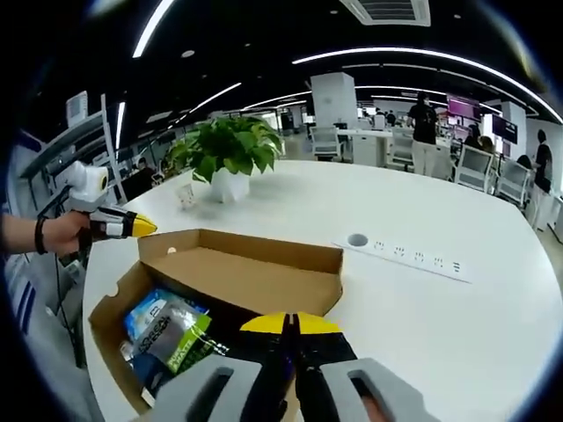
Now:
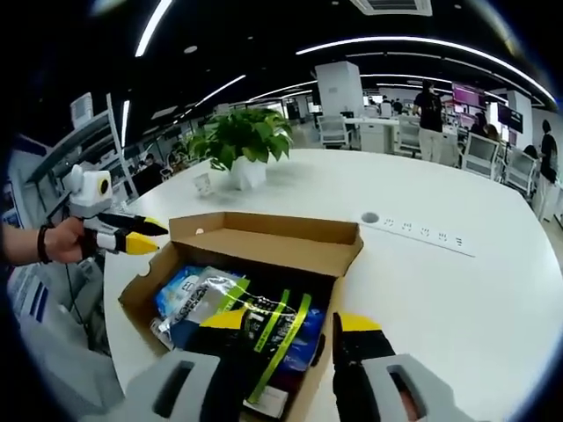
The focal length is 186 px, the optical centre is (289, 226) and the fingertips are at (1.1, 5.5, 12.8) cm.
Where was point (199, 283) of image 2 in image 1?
[162, 312]
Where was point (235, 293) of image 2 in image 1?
[195, 331]
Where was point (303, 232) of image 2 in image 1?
[282, 258]
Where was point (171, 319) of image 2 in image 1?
[135, 348]
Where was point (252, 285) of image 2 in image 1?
[213, 324]
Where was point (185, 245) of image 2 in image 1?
[152, 268]
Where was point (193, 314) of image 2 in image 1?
[154, 347]
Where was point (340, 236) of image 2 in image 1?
[324, 264]
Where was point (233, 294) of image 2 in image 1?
[194, 331]
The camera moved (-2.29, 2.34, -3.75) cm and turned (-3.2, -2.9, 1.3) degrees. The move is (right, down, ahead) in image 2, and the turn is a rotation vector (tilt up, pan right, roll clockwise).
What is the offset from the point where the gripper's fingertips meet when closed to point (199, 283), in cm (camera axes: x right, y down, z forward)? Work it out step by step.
In image 1: (162, 312)
Lens distortion: too large to triangulate
Depth ≈ 22.4 cm
Right of the camera ≈ -12.3 cm
Down from the camera ≈ 7.8 cm
From the fingertips = (right, down, depth) − fingertips = (-12.3, 7.8, 22.4) − (1.1, 5.5, 12.8) = (-13.4, 2.3, 9.6) cm
Between the fingers? no
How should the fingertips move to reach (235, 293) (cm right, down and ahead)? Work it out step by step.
In image 1: (195, 331)
Lens distortion: too large to triangulate
Depth ≈ 19.8 cm
Right of the camera ≈ -6.3 cm
Down from the camera ≈ 7.7 cm
From the fingertips = (right, down, depth) − fingertips = (-6.3, 7.7, 19.8) − (1.1, 5.5, 12.8) = (-7.4, 2.2, 7.0) cm
Between the fingers? no
